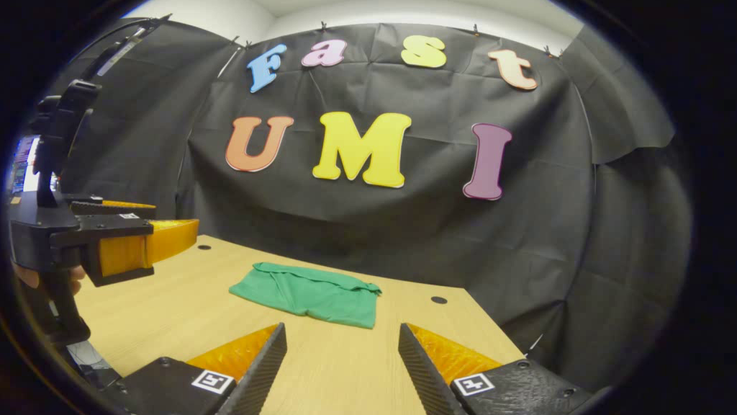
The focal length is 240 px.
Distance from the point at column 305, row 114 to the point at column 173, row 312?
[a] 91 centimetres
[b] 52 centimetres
[a]

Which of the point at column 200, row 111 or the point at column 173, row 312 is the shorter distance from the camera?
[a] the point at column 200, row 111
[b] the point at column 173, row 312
[b]

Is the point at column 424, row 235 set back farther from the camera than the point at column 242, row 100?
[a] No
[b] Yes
[a]

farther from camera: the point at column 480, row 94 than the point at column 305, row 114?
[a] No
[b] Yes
[a]

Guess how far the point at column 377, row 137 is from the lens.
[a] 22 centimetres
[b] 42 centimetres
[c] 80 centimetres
[c]

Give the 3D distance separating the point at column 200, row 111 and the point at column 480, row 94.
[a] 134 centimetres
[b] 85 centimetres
[a]

